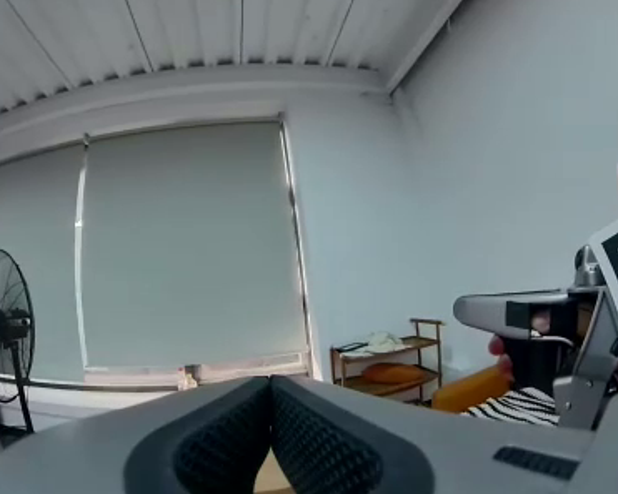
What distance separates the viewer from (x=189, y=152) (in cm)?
200.2

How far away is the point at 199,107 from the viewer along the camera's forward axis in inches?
75.09

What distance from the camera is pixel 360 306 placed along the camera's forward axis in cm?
193.3

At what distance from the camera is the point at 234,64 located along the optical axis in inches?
75.47

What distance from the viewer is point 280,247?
6.746 feet

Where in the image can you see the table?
(275, 484)

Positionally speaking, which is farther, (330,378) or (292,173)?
(292,173)

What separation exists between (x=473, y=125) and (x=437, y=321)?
1446 mm

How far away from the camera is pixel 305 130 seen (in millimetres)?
2083

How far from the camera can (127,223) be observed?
5.870ft

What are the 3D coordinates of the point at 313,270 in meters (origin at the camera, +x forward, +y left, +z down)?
(1.895, -0.039, 0.174)

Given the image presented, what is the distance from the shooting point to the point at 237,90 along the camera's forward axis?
1.99 meters

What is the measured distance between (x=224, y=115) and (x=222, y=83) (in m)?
0.29

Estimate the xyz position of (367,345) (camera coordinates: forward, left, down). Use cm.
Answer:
(164.8, -40.4, 65.9)

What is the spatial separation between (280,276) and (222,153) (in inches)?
47.23

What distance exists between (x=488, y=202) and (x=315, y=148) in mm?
1388
